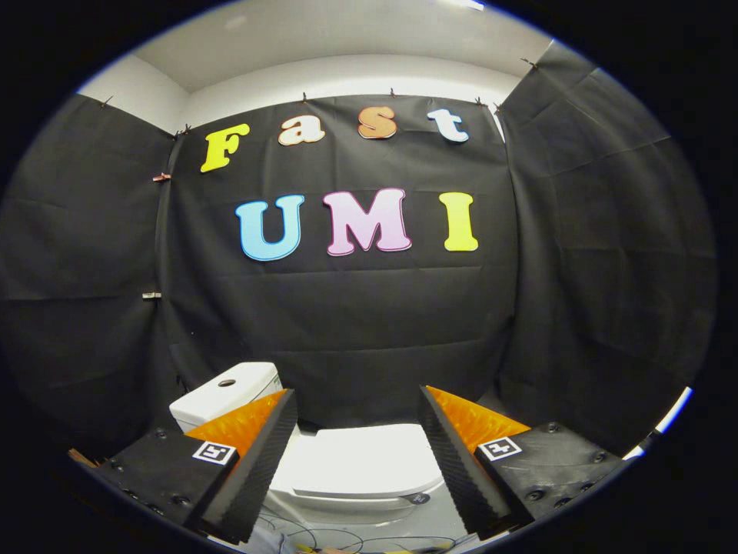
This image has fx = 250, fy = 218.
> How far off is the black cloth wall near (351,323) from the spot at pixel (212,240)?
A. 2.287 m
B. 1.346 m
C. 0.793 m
C. 0.793 m
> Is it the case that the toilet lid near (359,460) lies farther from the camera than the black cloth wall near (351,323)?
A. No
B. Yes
A. No
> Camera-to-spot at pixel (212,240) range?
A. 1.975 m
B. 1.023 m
B. 1.023 m
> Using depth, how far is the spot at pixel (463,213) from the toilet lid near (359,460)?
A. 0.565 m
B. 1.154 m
B. 1.154 m
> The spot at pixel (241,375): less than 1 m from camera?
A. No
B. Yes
B. Yes
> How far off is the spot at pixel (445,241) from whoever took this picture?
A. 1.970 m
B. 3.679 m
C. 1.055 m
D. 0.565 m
C. 1.055 m
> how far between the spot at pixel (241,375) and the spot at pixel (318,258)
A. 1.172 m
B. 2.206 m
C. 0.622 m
C. 0.622 m
